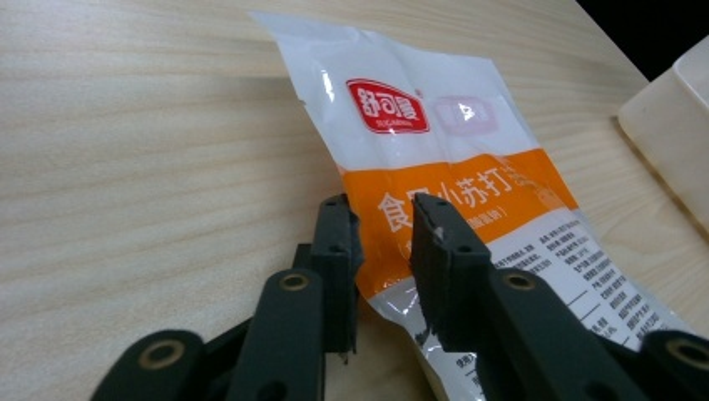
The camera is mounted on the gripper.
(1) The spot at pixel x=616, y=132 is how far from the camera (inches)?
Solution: Approx. 11.6 inches
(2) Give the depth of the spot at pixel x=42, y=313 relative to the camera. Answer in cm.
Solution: Approx. 7.4 centimeters
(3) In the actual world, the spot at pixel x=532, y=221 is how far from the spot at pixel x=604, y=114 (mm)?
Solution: Approx. 245 millimeters
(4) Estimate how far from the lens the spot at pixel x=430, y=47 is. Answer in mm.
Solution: Approx. 218 millimeters
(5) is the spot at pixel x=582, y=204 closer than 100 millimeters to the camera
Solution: No
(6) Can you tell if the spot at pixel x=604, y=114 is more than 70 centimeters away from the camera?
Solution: No
